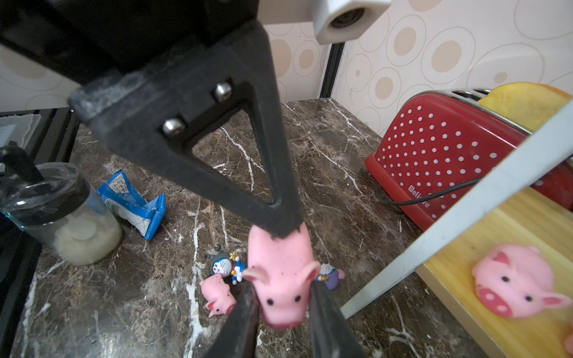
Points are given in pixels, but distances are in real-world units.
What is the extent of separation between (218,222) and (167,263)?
83 mm

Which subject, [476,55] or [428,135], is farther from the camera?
[476,55]

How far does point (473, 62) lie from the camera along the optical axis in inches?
16.21

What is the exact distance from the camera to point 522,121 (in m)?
0.268

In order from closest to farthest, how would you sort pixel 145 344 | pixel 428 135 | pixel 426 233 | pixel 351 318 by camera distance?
pixel 426 233
pixel 145 344
pixel 351 318
pixel 428 135

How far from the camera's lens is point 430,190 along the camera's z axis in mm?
336

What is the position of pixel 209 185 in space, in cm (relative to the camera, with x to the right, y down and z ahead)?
(-3.0, 0.2, 7.7)

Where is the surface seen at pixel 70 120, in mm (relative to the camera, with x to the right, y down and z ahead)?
(-474, -119, 437)

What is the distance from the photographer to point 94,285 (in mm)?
243

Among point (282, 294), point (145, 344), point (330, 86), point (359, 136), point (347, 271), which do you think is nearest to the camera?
point (282, 294)

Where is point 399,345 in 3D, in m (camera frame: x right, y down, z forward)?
(0.138, 0.189, 0.247)

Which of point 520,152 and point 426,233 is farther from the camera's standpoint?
point 426,233

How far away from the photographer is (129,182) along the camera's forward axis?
12.87 inches

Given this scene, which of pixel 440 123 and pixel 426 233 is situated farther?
pixel 440 123

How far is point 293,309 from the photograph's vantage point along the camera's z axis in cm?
8.4

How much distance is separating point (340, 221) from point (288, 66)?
52.0 centimetres

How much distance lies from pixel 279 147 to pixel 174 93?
0.041m

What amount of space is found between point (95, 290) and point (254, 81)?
1.035 ft

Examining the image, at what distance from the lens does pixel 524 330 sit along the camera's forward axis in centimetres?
12.2

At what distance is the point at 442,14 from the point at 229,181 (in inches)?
23.77

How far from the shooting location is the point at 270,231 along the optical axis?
9.2 centimetres

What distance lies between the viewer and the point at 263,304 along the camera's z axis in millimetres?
84
